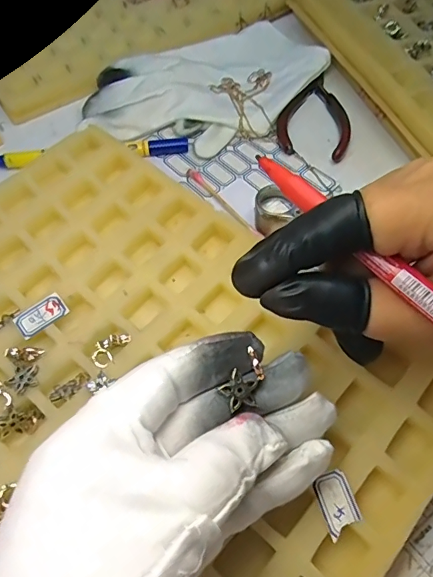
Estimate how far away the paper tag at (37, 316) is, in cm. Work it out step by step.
Endpoints: (18, 330), (63, 300)
True span ~ 2.6 cm
Span in the image = sqrt((63 - 18)**2 + (330 - 300)**2) = 54 px
Focal length ~ 460 px
Depth = focal length * true span / span in the image = 460 * 2.6 / 54 = 22.1 cm
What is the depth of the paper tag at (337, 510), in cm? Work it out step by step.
Endpoints: (318, 477), (339, 537)
True span ~ 2.4 cm
Span in the image = sqrt((339 - 318)**2 + (537 - 477)**2) = 64 px
Depth = focal length * true span / span in the image = 460 * 2.4 / 64 = 17.2 cm
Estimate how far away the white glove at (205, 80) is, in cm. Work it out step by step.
Endpoints: (79, 127), (330, 59)
True span ~ 18.2 cm
Span in the image = sqrt((330 - 79)**2 + (127 - 59)**2) = 260 px
Depth = focal length * true span / span in the image = 460 * 18.2 / 260 = 32.2 cm
